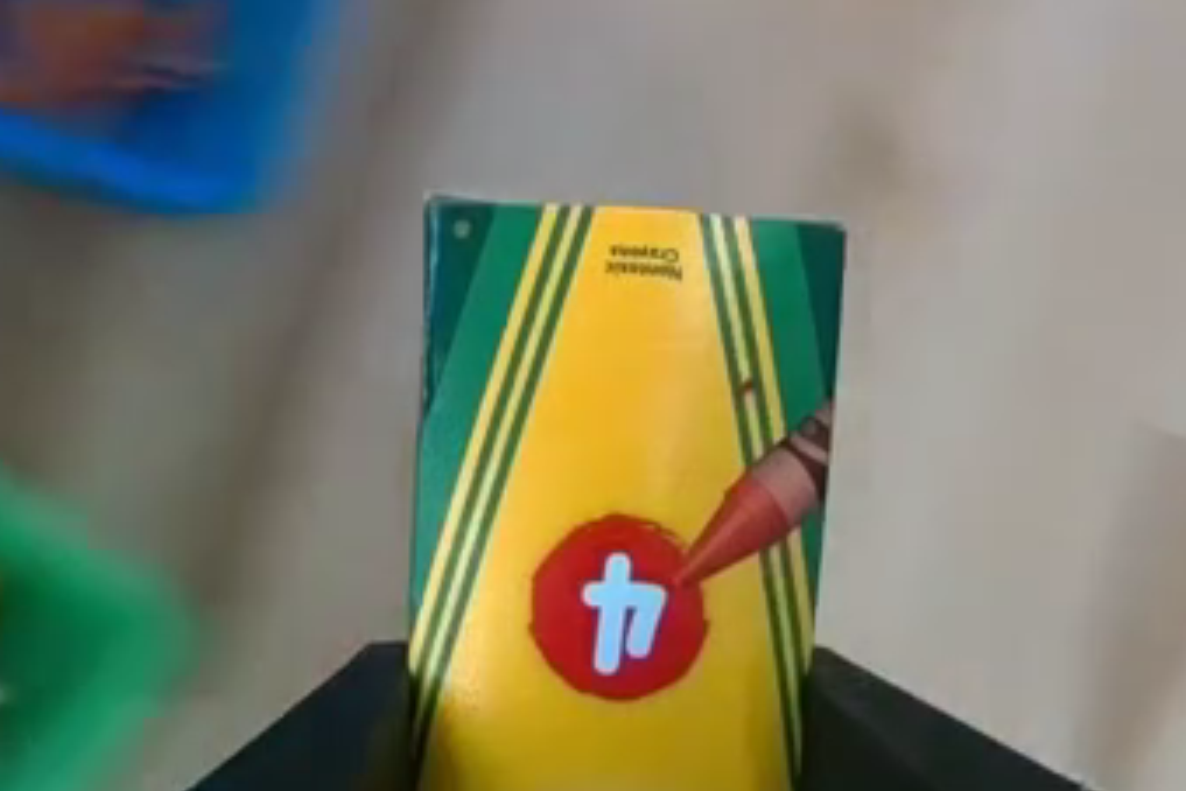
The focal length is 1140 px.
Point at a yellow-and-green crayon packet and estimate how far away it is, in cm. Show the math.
Location: (631, 327)
Edges: (409, 666), (797, 688)
Apparent span = √((797 − 409)² + (688 − 666)²) = 389 px
Real span ≈ 3.0 cm
Distance from the camera = focal length × real span / apparent span = 1140 × 3.0 / 389 = 8.8 cm
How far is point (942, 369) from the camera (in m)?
0.254
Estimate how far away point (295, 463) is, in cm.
23.8
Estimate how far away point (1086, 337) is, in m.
0.259
